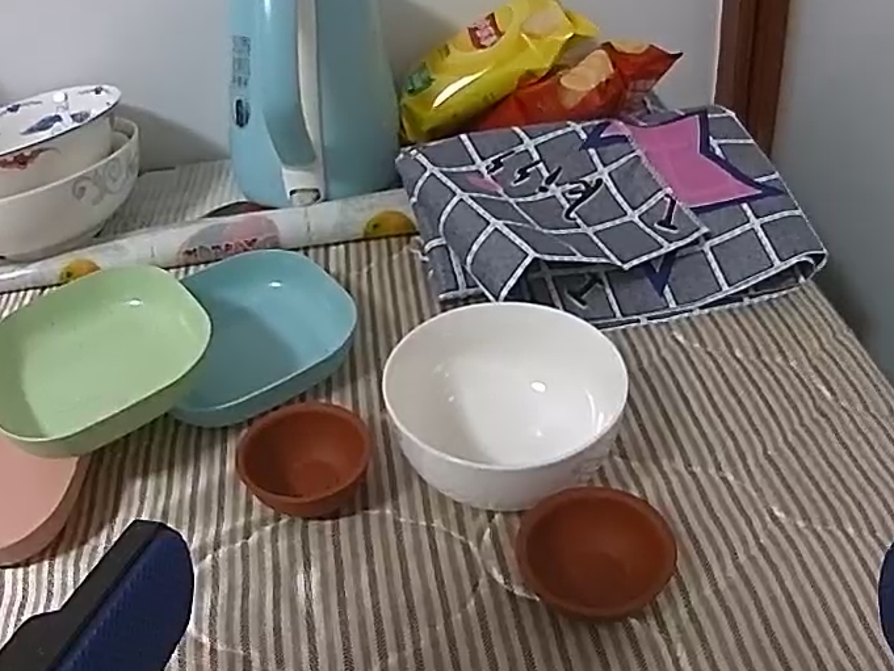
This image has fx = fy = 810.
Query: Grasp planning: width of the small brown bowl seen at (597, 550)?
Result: About 0.073 m.
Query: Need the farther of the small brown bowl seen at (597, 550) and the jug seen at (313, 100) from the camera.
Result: The jug.
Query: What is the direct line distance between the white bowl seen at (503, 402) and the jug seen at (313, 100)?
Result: About 0.289 m.
